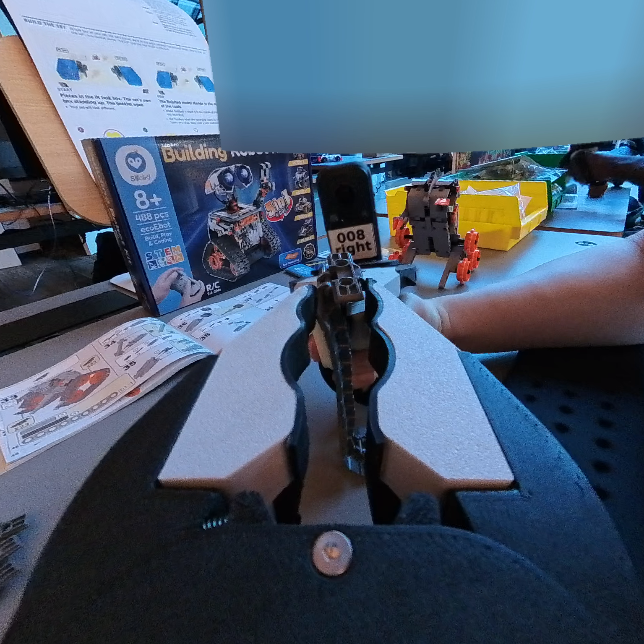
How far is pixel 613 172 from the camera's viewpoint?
77.4cm

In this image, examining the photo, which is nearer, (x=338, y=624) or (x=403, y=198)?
(x=338, y=624)

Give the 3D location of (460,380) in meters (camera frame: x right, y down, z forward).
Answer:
(0.035, 0.014, 0.084)

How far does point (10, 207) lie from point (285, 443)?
73.11 inches

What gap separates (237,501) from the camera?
0.202ft

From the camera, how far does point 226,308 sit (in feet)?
1.601

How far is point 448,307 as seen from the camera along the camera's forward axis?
311 mm

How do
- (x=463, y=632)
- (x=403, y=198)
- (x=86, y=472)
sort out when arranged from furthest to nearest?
(x=403, y=198) > (x=86, y=472) > (x=463, y=632)

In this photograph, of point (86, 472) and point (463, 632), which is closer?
point (463, 632)

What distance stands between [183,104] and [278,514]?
2.061 ft

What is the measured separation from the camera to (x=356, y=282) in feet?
0.442

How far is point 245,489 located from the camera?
0.067m

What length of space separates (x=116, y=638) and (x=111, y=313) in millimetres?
563

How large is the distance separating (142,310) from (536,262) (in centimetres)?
64.4

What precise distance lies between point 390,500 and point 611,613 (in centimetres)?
17.9

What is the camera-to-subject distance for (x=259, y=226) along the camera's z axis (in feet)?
1.843

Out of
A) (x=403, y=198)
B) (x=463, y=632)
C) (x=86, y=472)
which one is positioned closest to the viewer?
(x=463, y=632)

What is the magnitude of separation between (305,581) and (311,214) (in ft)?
2.073

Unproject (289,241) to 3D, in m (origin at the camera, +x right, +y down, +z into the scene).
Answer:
(-0.057, -0.149, 0.615)

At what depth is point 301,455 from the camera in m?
0.078

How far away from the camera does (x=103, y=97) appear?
1.590 ft

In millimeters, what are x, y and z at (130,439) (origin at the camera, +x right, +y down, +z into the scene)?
(-40, 25, 74)

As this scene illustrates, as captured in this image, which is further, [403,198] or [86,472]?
[403,198]
